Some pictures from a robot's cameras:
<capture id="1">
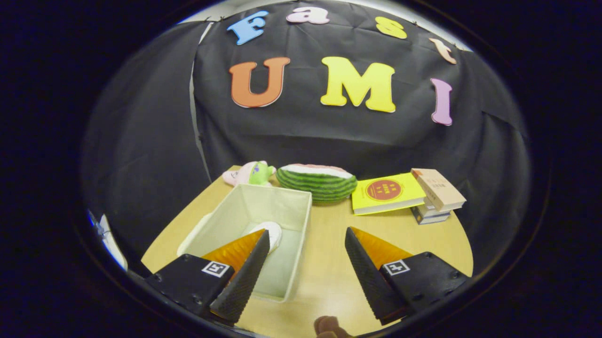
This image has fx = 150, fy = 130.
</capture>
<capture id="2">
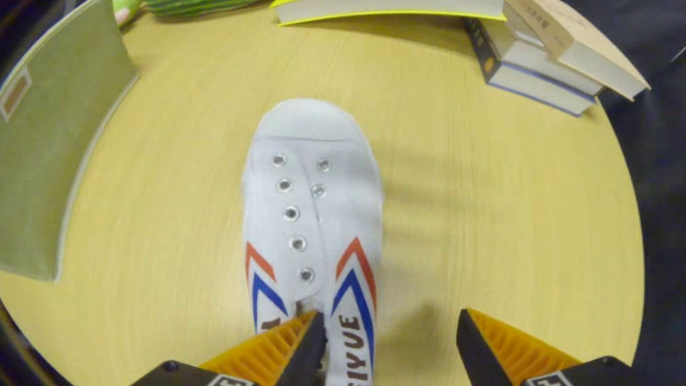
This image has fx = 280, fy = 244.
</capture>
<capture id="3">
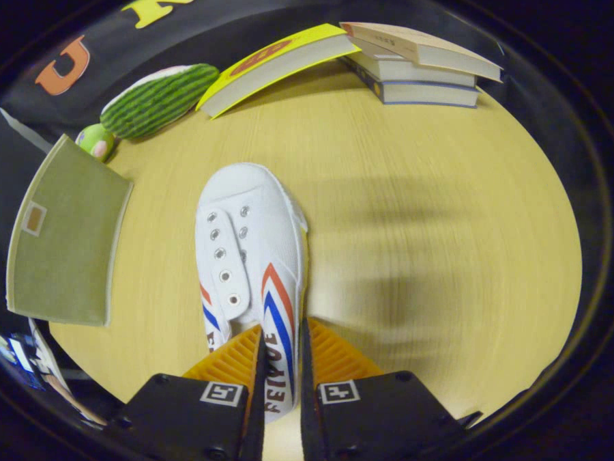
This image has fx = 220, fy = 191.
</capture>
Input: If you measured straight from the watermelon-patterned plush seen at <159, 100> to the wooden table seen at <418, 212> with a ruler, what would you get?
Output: 44.2 cm
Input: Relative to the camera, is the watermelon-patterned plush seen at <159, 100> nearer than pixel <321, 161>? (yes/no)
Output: no
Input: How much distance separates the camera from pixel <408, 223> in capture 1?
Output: 42.9 cm
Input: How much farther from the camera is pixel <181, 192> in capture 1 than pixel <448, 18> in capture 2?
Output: 29.8 cm
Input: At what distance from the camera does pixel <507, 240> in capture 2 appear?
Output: 19.2 cm
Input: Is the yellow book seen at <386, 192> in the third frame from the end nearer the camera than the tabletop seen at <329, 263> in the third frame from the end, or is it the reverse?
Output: the tabletop
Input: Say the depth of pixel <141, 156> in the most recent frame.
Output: 32.1 cm
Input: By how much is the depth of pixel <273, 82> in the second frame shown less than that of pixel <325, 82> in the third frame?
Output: 5.8 cm
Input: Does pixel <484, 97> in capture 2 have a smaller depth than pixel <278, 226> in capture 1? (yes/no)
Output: yes
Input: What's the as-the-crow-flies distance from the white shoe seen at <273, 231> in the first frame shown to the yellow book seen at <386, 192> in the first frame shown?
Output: 41.1 cm
